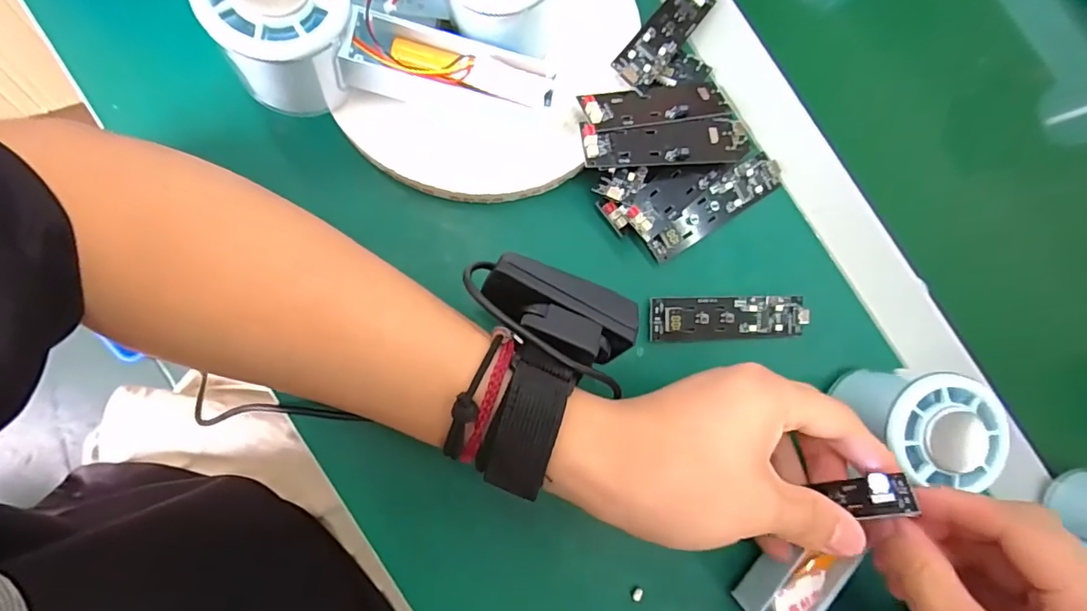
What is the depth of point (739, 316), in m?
0.28
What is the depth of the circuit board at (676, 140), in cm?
27.7
